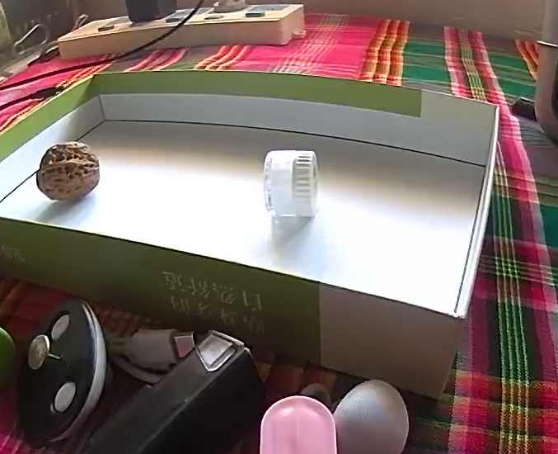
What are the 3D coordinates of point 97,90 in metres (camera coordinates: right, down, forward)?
(-0.114, -0.093, 0.307)

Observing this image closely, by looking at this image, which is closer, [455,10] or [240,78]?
[240,78]

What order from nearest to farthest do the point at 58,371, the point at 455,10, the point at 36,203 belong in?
the point at 58,371, the point at 36,203, the point at 455,10

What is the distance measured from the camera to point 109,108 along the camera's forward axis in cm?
31.1

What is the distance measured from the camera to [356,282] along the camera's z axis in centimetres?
17.9

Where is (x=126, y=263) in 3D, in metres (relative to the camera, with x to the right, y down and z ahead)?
(-0.048, 0.010, 0.156)

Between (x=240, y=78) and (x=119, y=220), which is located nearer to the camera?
(x=119, y=220)

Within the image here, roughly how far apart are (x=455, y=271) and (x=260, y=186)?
0.097 metres

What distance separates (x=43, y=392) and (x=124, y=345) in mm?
30

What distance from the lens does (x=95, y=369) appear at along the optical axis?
130 mm

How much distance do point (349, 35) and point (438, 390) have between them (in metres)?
0.410

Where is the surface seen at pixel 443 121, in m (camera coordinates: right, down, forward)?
(0.080, -0.055, 0.240)

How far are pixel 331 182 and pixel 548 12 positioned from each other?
0.545ft

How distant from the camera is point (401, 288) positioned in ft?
0.573

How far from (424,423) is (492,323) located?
0.164ft

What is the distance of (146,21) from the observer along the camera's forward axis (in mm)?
486

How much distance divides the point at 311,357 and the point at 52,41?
0.636 meters

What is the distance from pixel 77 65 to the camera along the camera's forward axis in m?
0.471

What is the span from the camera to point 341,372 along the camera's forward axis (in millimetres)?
149

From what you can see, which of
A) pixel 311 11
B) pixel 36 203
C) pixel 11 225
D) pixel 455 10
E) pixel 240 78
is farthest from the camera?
pixel 311 11

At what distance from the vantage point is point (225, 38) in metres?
0.453

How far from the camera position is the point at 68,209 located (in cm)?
23.7

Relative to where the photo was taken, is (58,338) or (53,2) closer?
(58,338)
